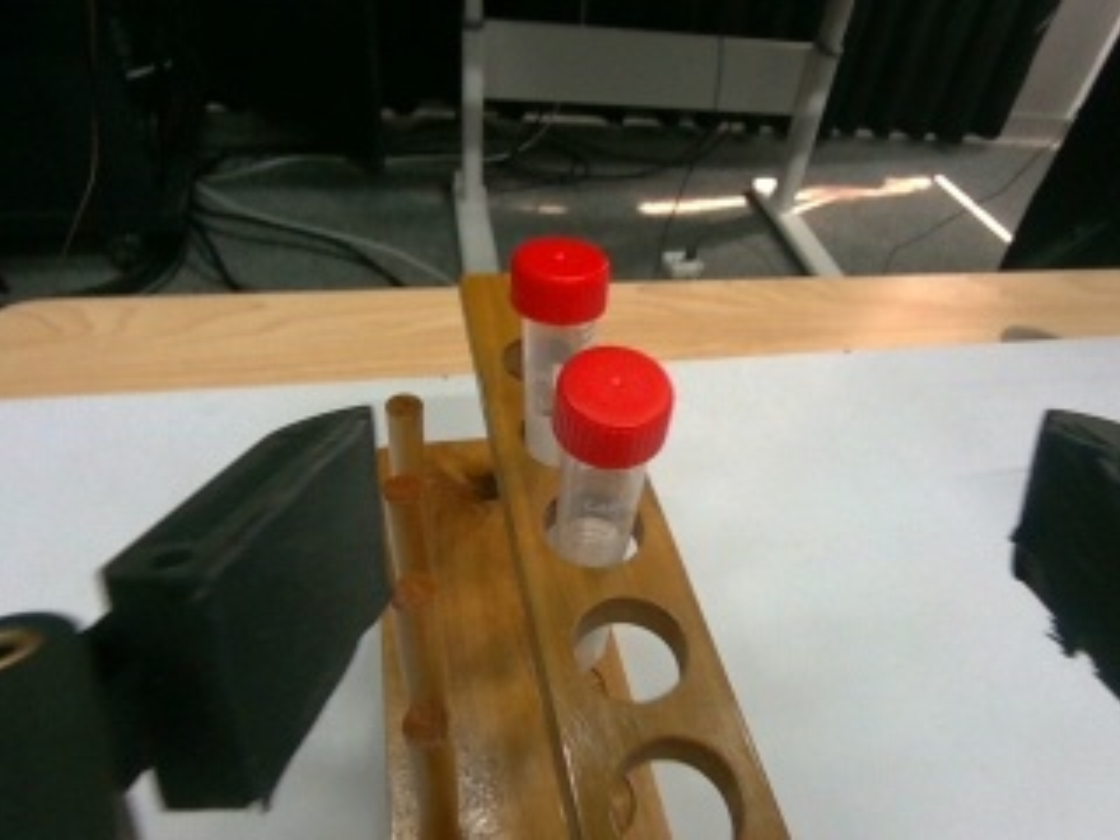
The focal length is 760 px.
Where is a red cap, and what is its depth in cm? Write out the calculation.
Location: (610, 411)
Endpoints: (614, 348), (614, 467)
Size in the image = 467 − 348 = 119 px
Real size ≈ 2.2 cm
Distance from the camera = focal length × real size ÷ size in the image = 760 × 2.2 ÷ 119 = 14.1 cm
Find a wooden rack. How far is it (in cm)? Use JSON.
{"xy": [523, 733], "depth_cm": 20.3}
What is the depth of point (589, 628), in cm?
15.7
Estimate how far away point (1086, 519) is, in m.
0.083
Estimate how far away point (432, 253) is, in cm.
154.0
